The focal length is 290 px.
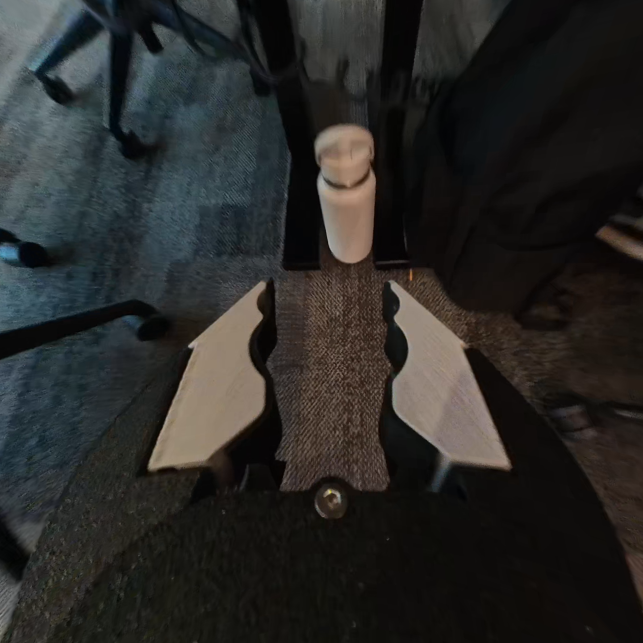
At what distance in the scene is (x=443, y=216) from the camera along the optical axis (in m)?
0.418

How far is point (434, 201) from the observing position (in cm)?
41.2

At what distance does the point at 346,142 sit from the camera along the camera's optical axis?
365 mm

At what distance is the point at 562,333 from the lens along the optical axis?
0.510 metres

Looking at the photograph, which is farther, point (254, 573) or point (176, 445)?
point (176, 445)

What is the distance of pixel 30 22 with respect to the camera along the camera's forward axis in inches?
43.54

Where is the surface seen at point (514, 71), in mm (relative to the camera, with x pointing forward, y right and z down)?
(302, 211, -274)

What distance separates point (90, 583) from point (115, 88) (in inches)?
40.33

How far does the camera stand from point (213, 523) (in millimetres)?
50

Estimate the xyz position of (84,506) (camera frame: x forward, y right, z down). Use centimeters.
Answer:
(5.7, -4.4, 3.4)

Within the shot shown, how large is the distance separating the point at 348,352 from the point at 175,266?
44.3cm

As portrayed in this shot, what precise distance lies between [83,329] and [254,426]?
60.3 cm

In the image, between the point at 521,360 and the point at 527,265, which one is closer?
the point at 527,265

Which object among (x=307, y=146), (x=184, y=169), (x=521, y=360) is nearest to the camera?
(x=521, y=360)

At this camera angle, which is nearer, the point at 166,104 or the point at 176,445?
the point at 176,445

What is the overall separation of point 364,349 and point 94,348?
56.4 cm

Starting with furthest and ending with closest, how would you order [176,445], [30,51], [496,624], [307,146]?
[30,51]
[307,146]
[176,445]
[496,624]

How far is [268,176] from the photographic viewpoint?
0.728 m

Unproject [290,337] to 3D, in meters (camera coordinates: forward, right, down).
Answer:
(0.586, -0.060, 0.030)

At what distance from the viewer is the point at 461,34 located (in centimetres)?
81.6

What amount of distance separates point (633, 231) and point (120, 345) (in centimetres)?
96.7

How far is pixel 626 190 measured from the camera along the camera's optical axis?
0.965 feet

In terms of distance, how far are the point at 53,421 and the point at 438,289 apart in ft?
2.601
